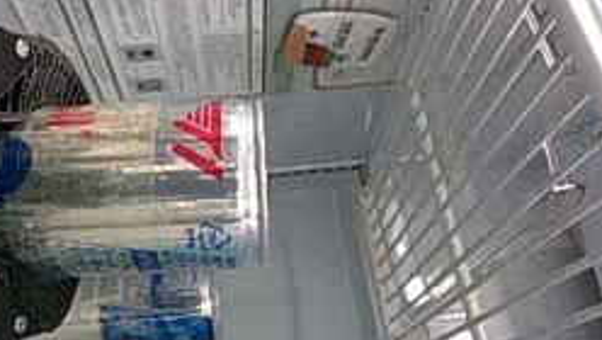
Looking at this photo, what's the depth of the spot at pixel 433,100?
About 0.337 m
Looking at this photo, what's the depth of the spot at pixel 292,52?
About 0.349 m
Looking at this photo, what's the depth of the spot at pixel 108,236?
About 0.149 m
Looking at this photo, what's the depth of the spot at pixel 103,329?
About 0.303 m
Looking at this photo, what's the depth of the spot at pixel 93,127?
About 0.154 m
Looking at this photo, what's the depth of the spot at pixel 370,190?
About 0.500 m
